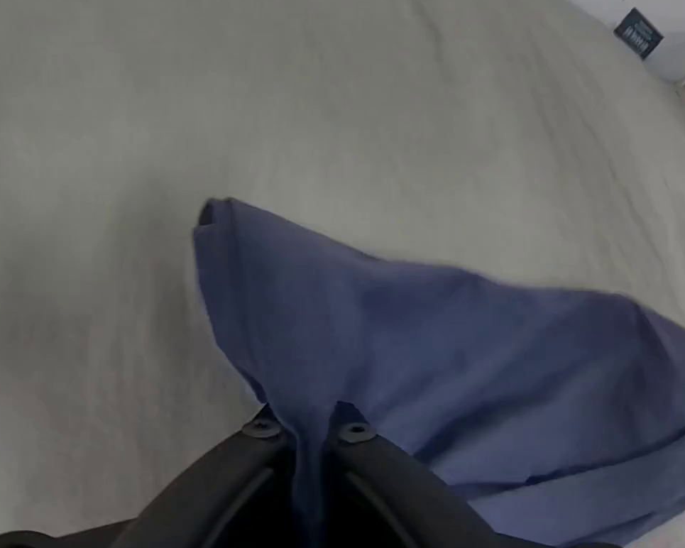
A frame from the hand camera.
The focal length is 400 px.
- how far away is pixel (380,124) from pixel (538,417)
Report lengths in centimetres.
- about 18.0cm
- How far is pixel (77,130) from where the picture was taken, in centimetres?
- about 14.3cm
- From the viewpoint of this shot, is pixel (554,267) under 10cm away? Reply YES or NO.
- NO
